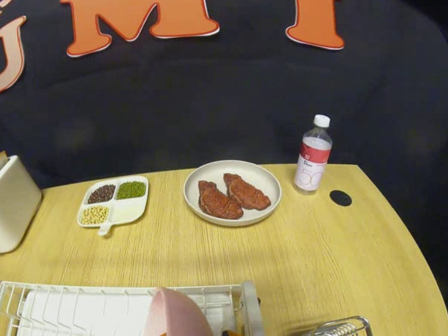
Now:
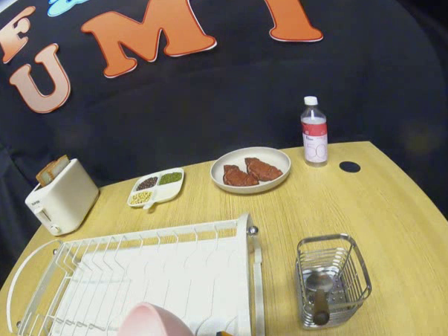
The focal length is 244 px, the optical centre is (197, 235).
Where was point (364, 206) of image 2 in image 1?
[357, 252]
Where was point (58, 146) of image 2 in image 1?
[1, 134]
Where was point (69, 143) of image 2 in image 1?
[13, 131]
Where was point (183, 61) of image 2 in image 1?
[170, 45]
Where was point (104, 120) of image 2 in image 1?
[56, 107]
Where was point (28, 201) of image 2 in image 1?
out of view
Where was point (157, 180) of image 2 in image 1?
[115, 190]
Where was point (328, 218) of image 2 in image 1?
[321, 266]
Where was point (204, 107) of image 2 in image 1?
[182, 103]
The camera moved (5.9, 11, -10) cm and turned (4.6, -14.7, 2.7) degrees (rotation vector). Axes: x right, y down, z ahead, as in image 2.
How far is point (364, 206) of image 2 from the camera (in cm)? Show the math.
In image 1: (357, 252)
Lens distortion: too large to triangulate
Estimated depth ≈ 38.3 cm
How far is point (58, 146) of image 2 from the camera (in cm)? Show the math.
In image 1: (1, 134)
Lens distortion: too large to triangulate
Estimated depth ≈ 77.6 cm
